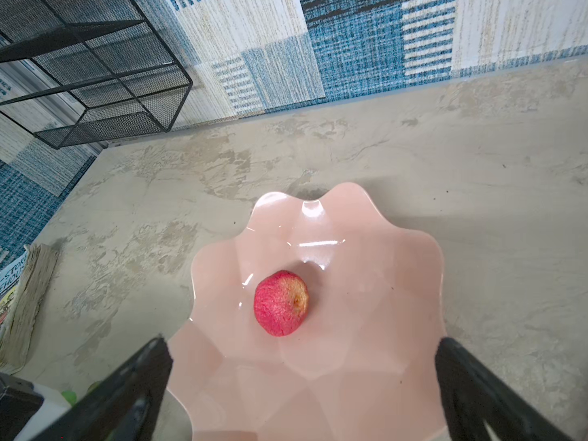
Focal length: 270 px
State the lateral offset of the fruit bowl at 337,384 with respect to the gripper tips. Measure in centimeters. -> Right 3.2 cm
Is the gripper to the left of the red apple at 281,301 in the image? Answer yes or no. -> No
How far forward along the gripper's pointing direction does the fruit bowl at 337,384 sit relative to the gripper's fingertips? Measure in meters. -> 0.084 m
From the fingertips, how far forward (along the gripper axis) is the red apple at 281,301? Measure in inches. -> 4.8 in
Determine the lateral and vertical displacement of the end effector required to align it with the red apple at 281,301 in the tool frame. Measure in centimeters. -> Left 1.7 cm, down 10.0 cm
